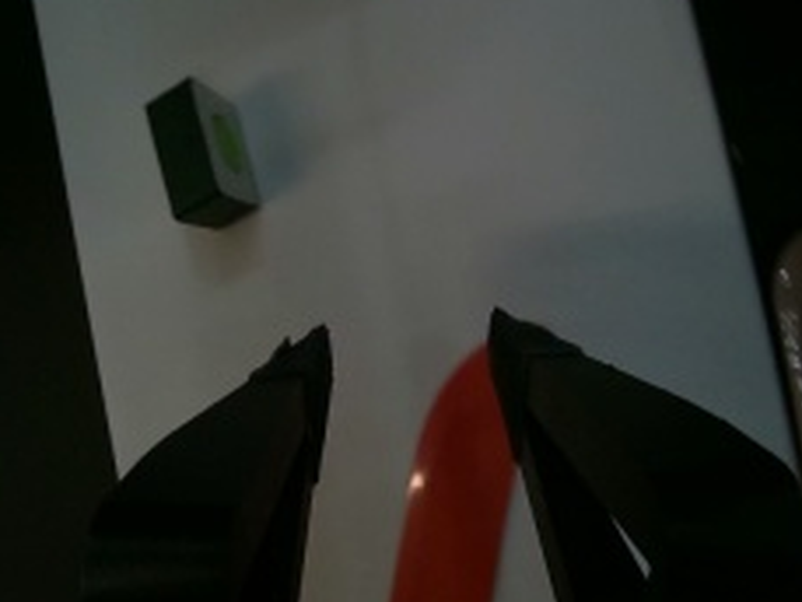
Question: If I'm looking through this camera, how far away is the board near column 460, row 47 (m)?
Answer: 0.223 metres

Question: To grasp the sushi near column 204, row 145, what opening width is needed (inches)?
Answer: 1.4 inches

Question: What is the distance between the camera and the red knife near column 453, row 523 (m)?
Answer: 0.220 metres

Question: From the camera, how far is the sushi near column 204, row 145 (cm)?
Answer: 21.6 centimetres

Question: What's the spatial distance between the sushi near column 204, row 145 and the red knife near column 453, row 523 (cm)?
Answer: 15.0 centimetres

